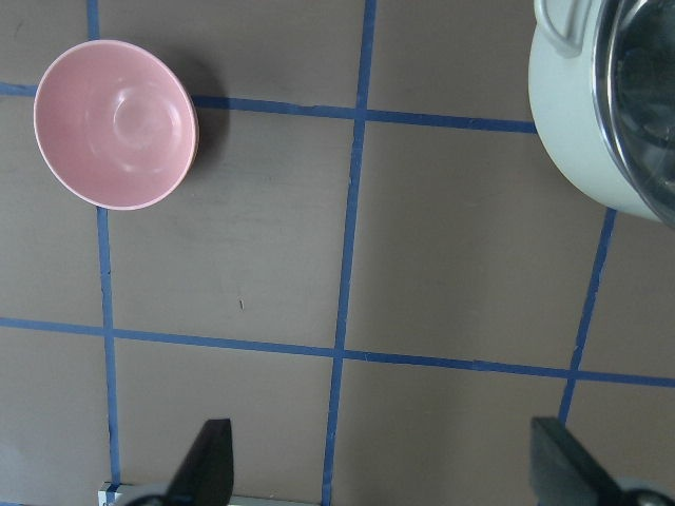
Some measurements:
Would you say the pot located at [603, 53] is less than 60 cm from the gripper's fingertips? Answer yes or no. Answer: yes
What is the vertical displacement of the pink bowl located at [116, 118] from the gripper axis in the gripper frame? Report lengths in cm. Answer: 14.9 cm up
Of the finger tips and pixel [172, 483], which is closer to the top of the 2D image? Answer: the finger tips
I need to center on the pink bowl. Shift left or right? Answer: left
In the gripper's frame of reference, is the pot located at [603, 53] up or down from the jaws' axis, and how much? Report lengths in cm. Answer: 16.7 cm up
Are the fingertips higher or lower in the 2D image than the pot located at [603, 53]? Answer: lower
